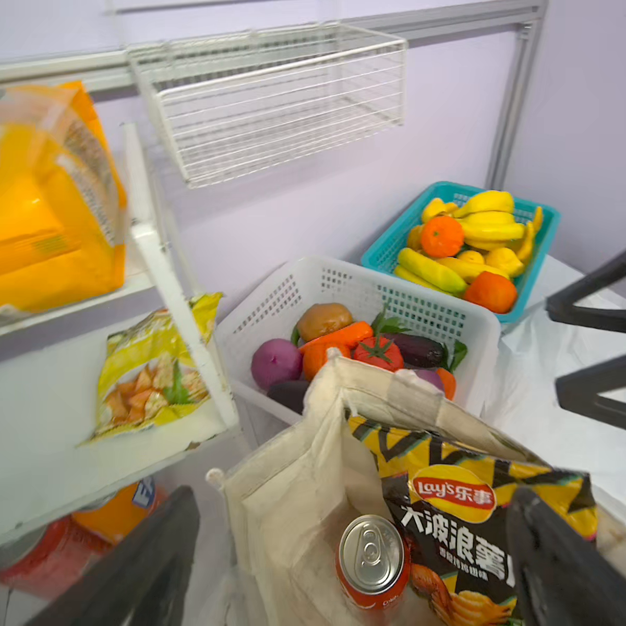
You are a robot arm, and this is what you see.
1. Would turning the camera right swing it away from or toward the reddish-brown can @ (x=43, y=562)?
away from
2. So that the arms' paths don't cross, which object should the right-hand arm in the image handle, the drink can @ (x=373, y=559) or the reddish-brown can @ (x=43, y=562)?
the drink can
